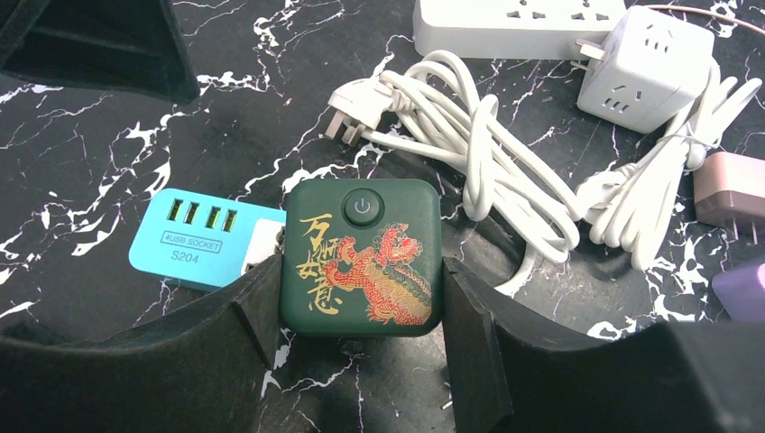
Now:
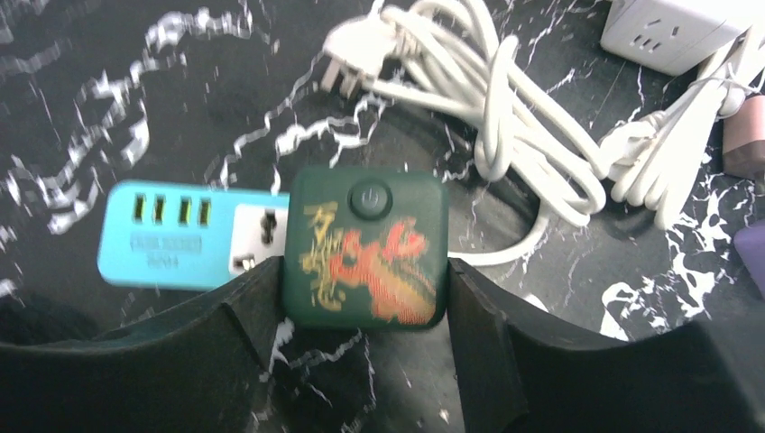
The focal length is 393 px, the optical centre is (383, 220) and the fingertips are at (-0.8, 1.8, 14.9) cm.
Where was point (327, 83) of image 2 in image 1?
[331, 133]
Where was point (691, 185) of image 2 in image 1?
[665, 229]
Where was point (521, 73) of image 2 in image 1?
[500, 126]
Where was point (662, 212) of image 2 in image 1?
[637, 252]
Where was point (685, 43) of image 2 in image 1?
[649, 105]
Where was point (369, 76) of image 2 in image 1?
[368, 127]
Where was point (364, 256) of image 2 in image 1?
[358, 261]
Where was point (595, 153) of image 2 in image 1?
[570, 197]
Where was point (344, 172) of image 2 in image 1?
[337, 184]
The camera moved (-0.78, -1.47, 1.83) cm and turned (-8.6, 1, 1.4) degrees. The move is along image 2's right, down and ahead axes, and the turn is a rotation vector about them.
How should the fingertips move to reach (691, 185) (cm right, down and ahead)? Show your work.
Same point in image 1: (665, 229)
Lens distortion: small
Corrected for the turn = (665, 229) rotated by (8.6, -1, -1.4) degrees = (657, 163)
Shift in x = 657 - 691 = -34 px
Pixels from centre = 657 - 383 = 274 px
Depth = (focal length × move right - pixels from centre × move ahead) / shift = (393 × (-0.78) - 274 × 1.83) / (-34) = (-306.54 - 501.42) / (-34) = -807.96 / (-34) = 23.8 cm
Right of the camera ≈ 19.0 cm
Down from the camera ≈ -2.2 cm
From the fingertips = (right, down, depth) - fingertips = (19.0, -2.2, 23.8) - (-0.8, 1.8, 14.9) = (19.8, -4.0, 8.9) cm
Between the fingers? no
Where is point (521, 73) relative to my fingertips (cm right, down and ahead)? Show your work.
Same point in image 1: (500, 126)
Lens distortion: small
Corrected for the turn = (500, 126) rotated by (8.6, -1, -1.4) degrees = (495, 59)
Shift in x = 495 - 521 = -26 px
Pixels from centre = 495 - 383 = 112 px
Depth = (focal length × move right - pixels from centre × move ahead) / shift = (393 × (-0.78) - 112 × 1.83) / (-26) = (-306.54 - 204.96) / (-26) = -511.5 / (-26) = 19.7 cm
Right of the camera = (x - centre x) × depth / focal length = (521 - 383) × 19.7 / 393 = 6.9 cm
Down from the camera = (y - centre y) × depth / focal length = (73 - 220) × 19.7 / 393 = -7.4 cm
From the fingertips = (right, down, depth) - fingertips = (6.9, -7.4, 19.7) - (-0.8, 1.8, 14.9) = (7.7, -9.2, 4.8) cm
Between the fingers? no
